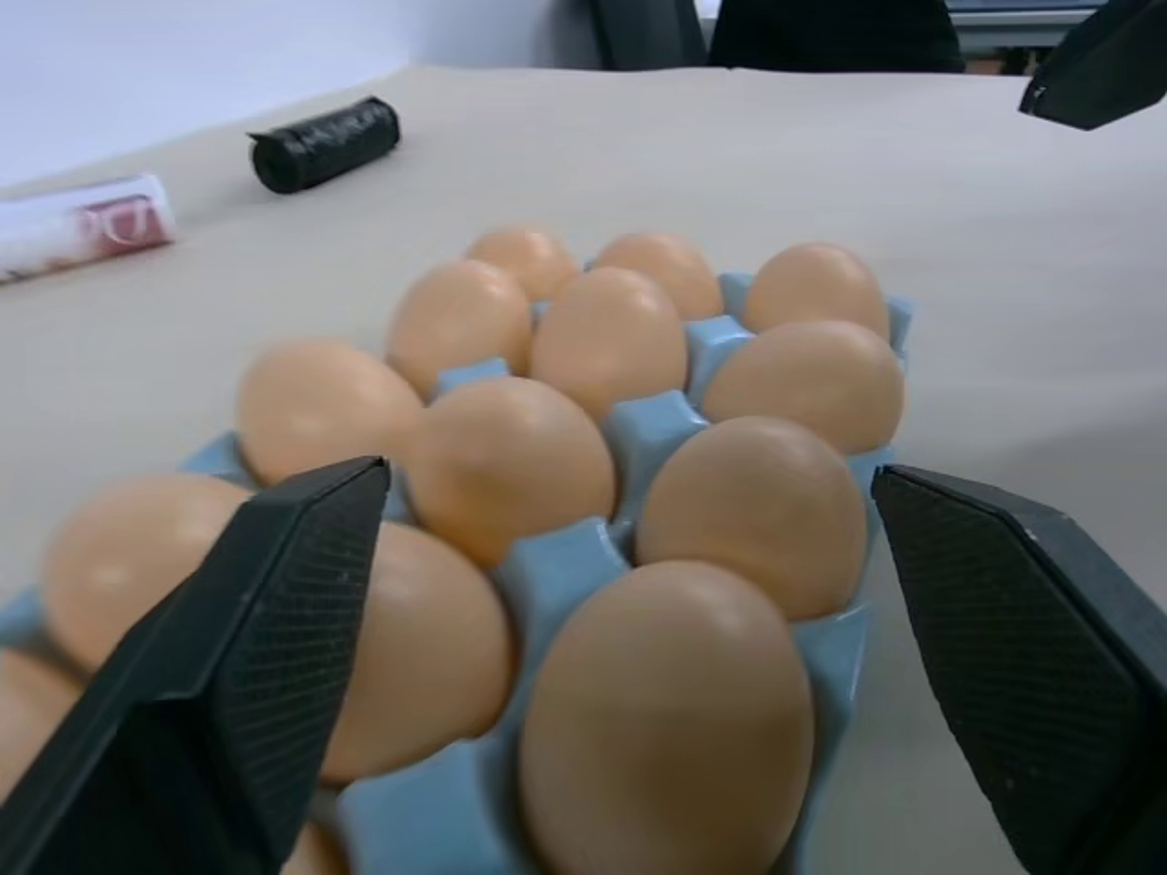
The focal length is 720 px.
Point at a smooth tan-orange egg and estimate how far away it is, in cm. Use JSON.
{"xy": [513, 463], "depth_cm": 13.8}
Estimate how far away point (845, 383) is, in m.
0.160
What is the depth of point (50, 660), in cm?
12.2
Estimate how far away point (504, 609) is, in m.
0.125
